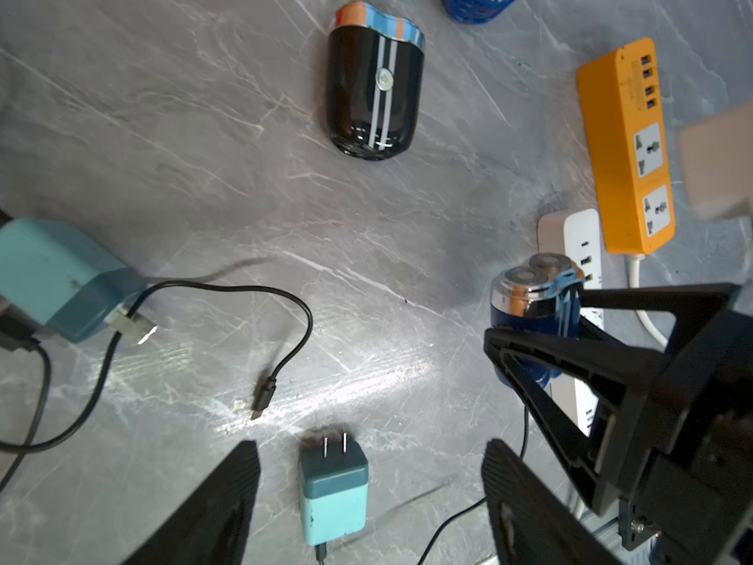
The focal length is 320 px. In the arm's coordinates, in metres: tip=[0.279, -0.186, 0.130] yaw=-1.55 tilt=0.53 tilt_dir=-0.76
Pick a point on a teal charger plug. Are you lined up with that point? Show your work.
Teal charger plug: pixel (332, 469)
Going straight down, the gripper lands at: (304, 345)
Error right in the image: about 0.011 m
Error up in the image: about -0.068 m
Image right, in the arm's axes = (cos(yaw), sin(yaw)) = (cos(-1.55), sin(-1.55)) = (0.021, -1.000)
Image up, in the arm's axes = (-sin(yaw), cos(yaw)) = (1.000, 0.021)
Move = error right * image right + error up * image up = 0.011 * (0.021, -1.000) + (-0.068) * (1.000, 0.021) = (-0.068, -0.012) m
New position = tip + move = (0.279, -0.186) + (-0.068, -0.012) = (0.211, -0.198) m
Length of the move = sqrt((-0.068)^2 + (-0.012)^2) = 0.069 m
Lined up (within 0.02 m)? 0.069 >= 0.02, so no
